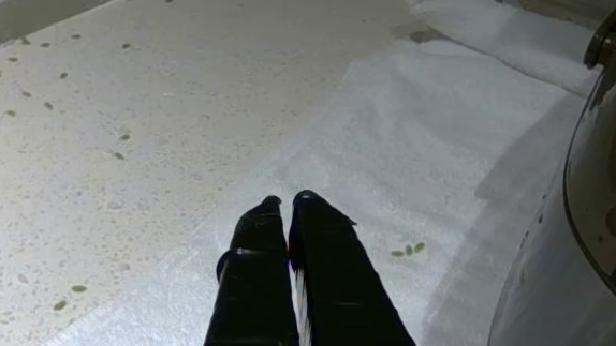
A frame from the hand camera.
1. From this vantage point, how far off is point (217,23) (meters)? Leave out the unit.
0.675
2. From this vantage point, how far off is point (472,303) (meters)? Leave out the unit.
0.410
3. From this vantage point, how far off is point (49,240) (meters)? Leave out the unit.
0.431
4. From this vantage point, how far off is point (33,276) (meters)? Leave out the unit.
0.405
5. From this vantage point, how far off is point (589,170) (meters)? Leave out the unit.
0.243
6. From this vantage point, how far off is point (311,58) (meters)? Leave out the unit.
0.635
